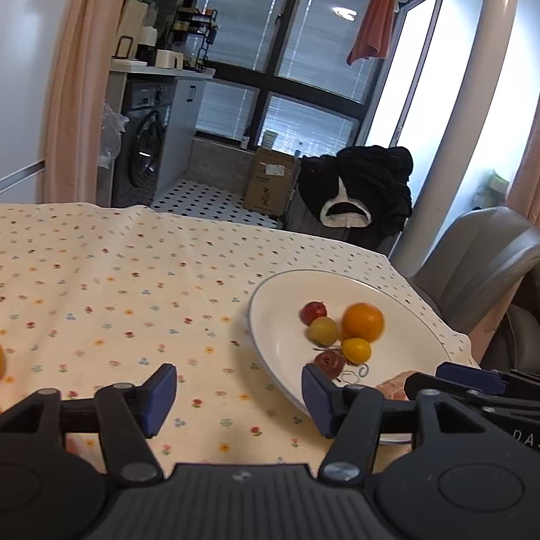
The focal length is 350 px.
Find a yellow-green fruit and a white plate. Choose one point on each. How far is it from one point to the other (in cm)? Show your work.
Yellow-green fruit: pixel (322, 331), depth ≈ 30.5 cm
White plate: pixel (407, 344), depth ≈ 32.7 cm
Difference across the image ≈ 10.1 cm
Depth difference = 32.7 − 30.5 = 2.2 cm
Total distance = √(difference across the image² + depth difference²) = √(10.1² + 2.2²) = 10.3 cm
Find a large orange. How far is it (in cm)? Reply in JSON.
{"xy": [363, 321], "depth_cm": 30.6}
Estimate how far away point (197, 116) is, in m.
2.434
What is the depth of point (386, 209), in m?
1.105
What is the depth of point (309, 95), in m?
2.337
